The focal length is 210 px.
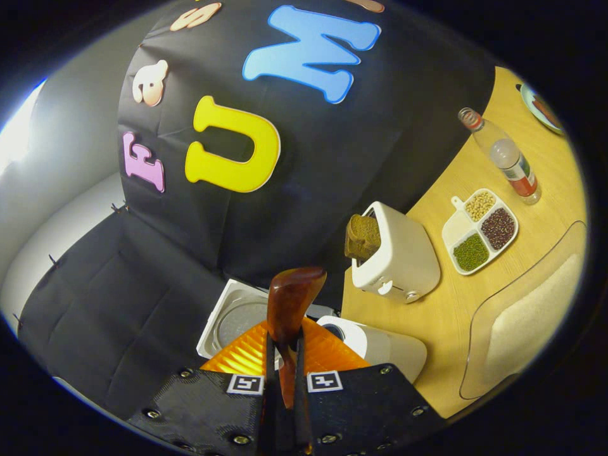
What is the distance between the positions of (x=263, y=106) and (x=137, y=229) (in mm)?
1077

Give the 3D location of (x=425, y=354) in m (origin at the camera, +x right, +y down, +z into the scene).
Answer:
(0.234, 0.257, 0.251)

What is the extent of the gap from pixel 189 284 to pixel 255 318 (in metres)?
0.698

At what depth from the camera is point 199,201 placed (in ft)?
2.263

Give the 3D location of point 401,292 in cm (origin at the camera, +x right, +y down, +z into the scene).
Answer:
(20.2, 14.6, 36.4)

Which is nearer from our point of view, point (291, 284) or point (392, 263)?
point (291, 284)

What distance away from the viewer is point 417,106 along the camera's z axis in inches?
14.32

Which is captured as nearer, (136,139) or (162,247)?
(136,139)

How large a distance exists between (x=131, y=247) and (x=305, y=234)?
3.215 ft

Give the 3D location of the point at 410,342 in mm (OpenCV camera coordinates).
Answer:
(188, 215, 258)

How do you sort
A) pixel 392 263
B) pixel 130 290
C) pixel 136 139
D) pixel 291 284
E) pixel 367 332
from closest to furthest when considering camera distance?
pixel 291 284, pixel 367 332, pixel 392 263, pixel 136 139, pixel 130 290

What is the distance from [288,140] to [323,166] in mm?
127

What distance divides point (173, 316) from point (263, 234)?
0.677 m

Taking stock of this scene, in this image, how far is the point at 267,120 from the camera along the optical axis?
471 millimetres

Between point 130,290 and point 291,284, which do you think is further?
point 130,290

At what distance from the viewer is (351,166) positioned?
526 mm

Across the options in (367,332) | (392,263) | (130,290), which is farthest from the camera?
(130,290)

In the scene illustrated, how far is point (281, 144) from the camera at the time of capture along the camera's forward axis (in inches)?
20.30

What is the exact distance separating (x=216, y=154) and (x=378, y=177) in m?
0.490

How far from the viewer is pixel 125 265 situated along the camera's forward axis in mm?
764

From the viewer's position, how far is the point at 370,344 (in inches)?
8.62

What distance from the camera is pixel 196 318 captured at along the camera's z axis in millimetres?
817

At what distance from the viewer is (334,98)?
0.405 metres
